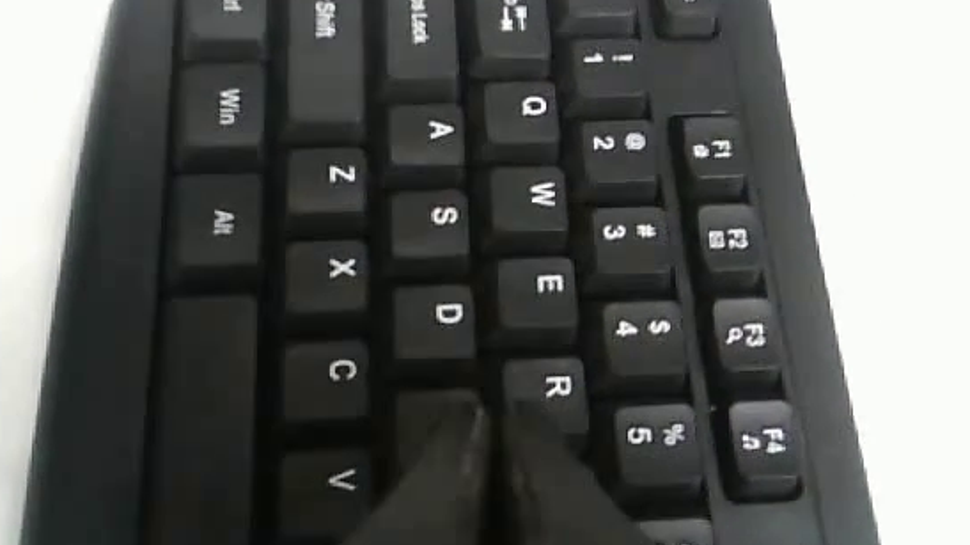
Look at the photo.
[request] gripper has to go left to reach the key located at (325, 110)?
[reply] Yes.
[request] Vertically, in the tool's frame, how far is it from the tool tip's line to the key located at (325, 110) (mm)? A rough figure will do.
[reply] 43mm up.
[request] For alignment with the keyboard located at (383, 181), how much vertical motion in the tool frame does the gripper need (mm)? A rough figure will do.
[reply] 30mm up.
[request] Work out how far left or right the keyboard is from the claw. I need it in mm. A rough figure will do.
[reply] 20mm to the left.
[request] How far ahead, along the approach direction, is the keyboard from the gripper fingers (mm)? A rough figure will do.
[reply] About 61mm.
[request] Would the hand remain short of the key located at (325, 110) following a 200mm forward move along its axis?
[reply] No.
